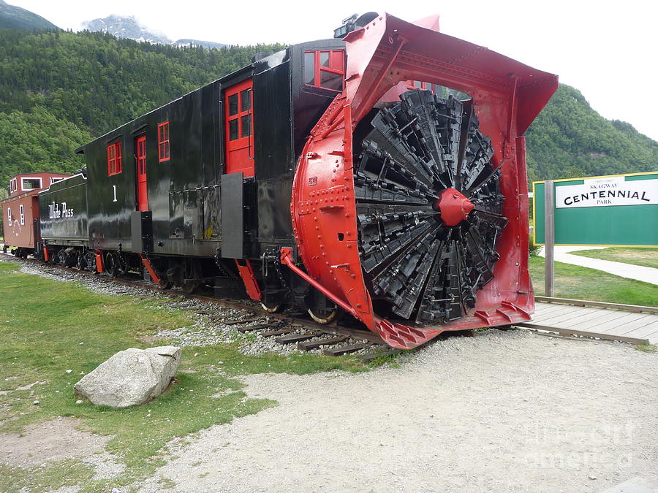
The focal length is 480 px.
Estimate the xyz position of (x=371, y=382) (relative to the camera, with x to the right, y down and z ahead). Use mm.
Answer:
(404, 1306, 4609)

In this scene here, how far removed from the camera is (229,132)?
7.41 metres

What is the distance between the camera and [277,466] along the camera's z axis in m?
3.02

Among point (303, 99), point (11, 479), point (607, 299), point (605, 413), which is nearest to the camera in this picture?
point (11, 479)

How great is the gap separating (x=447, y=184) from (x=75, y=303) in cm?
808

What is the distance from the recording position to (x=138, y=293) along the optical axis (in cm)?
1105

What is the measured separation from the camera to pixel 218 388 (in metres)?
4.58

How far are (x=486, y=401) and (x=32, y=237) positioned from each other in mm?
23564

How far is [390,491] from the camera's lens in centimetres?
271

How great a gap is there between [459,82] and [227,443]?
4896 mm

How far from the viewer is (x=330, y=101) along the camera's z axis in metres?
6.21

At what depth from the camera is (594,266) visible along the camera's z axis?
14492 millimetres

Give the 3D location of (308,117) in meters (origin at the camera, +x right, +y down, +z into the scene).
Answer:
(-0.26, -1.61, 5.96)

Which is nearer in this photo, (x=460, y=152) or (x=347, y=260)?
(x=347, y=260)

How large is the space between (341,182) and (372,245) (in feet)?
2.71

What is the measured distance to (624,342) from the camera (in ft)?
18.8

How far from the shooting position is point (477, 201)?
6.23 meters

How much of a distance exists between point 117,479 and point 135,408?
1206mm

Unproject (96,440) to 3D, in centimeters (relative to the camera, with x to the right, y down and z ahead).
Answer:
(-169, 140, 347)

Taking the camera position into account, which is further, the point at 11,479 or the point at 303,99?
the point at 303,99

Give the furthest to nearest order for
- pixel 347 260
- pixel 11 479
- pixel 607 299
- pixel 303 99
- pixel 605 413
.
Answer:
pixel 607 299
pixel 303 99
pixel 347 260
pixel 605 413
pixel 11 479

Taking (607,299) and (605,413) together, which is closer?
(605,413)

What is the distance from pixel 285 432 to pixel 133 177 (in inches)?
347
